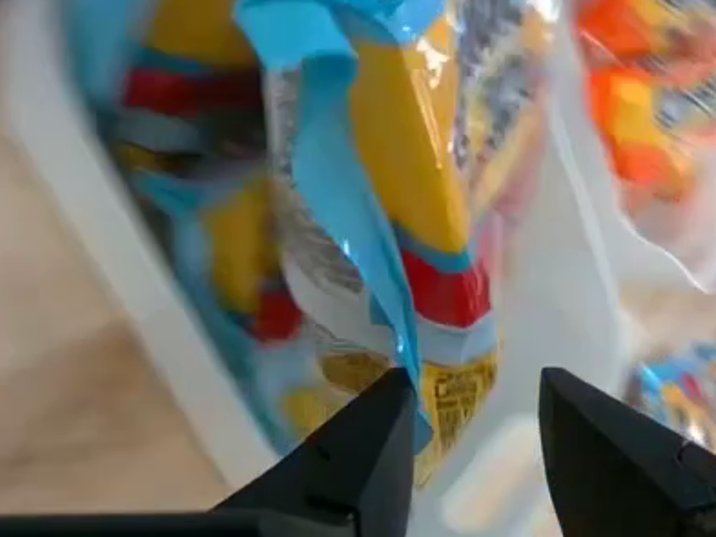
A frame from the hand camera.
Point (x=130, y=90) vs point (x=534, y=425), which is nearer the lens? Point (x=130, y=90).
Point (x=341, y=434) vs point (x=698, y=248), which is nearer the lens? Point (x=341, y=434).
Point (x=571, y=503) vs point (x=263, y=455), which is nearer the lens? Point (x=571, y=503).
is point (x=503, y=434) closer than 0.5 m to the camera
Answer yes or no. Yes.
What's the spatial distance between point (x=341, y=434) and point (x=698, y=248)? 0.329 m.
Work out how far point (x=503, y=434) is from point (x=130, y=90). 0.238 m.
